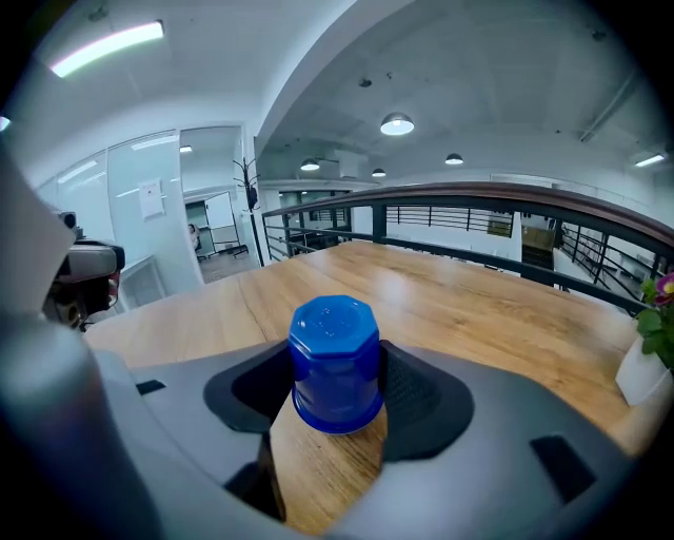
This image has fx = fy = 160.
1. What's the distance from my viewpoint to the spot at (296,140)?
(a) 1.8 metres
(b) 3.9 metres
(b) 3.9 metres
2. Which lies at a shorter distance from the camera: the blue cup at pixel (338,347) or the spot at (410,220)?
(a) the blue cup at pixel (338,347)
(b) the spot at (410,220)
(a) the blue cup at pixel (338,347)
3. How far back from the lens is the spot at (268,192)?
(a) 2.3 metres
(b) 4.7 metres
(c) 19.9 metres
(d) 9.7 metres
(b) 4.7 metres
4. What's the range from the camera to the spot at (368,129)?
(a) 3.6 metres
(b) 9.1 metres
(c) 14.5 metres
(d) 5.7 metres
(a) 3.6 metres
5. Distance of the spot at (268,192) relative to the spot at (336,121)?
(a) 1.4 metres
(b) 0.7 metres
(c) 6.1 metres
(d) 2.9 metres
(d) 2.9 metres
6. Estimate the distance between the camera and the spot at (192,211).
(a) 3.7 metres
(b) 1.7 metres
(a) 3.7 metres
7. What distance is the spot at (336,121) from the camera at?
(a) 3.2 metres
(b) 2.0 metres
(a) 3.2 metres
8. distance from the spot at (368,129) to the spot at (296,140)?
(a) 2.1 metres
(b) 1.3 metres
(a) 2.1 metres
